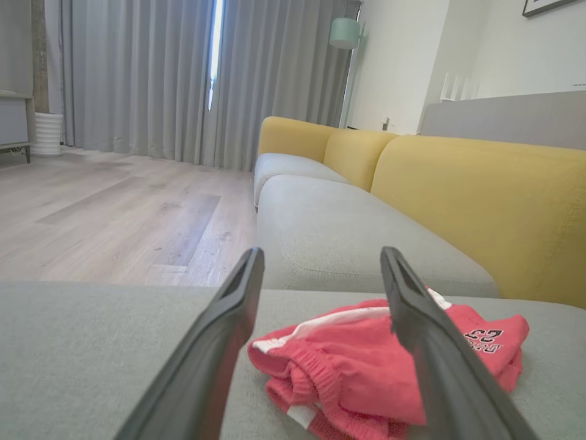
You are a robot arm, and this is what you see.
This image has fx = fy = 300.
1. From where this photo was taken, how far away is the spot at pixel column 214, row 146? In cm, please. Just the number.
351.8
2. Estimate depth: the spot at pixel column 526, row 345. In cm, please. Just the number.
34.6
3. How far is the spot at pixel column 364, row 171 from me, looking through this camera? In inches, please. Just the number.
68.9
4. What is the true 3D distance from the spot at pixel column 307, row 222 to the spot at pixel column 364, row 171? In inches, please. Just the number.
41.5
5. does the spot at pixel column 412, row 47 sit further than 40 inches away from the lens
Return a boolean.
True
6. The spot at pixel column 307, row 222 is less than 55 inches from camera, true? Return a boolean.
True
